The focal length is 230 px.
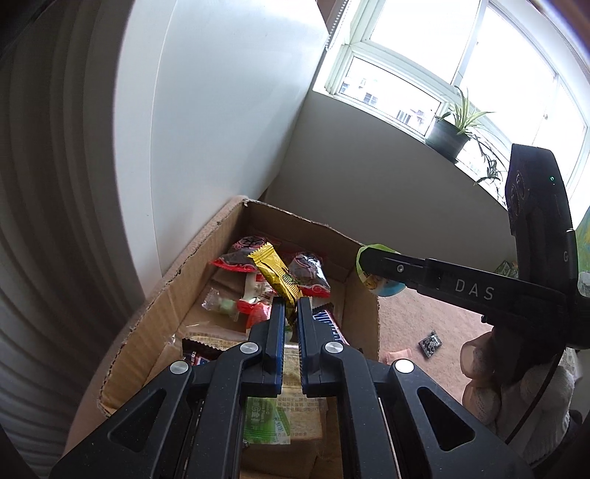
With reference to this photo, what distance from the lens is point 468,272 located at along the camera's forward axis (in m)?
0.072

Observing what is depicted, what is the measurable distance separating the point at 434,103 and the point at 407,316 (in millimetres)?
1440

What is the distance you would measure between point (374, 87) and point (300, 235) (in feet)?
4.410

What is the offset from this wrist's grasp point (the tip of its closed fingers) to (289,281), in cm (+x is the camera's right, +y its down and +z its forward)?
(0.0, -1.5, -0.8)

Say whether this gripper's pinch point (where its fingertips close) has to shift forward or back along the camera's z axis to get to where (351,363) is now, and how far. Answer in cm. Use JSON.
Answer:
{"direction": "back", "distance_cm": 6.1}

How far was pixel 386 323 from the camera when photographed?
0.853 feet

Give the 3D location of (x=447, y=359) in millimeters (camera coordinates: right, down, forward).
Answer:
(227, 167, 239)

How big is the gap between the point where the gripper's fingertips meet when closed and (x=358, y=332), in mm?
106

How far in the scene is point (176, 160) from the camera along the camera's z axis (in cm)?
17.1

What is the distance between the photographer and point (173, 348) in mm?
161

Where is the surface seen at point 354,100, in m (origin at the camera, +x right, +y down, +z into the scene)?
(0.391, -0.888, 1.152)

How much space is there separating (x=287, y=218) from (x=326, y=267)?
79 millimetres

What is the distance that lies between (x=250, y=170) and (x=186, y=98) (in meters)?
0.281

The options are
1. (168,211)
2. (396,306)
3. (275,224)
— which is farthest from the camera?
(396,306)

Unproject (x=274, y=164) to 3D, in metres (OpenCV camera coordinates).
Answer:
(-0.047, -0.230, 0.617)

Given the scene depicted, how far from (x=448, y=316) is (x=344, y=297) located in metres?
0.219

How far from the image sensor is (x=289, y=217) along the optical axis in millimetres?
259

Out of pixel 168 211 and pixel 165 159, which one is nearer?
pixel 165 159

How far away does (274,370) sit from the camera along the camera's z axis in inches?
2.81

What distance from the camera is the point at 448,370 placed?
22.5 centimetres

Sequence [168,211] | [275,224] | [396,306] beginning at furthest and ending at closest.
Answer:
[396,306], [275,224], [168,211]

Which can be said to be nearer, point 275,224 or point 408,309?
point 275,224

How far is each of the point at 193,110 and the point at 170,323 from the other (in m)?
0.181

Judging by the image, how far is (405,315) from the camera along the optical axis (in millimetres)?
280

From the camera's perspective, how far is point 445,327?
0.287m

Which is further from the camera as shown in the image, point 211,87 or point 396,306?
point 396,306

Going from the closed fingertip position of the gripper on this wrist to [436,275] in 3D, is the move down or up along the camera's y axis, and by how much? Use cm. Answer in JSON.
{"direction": "up", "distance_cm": 2.1}
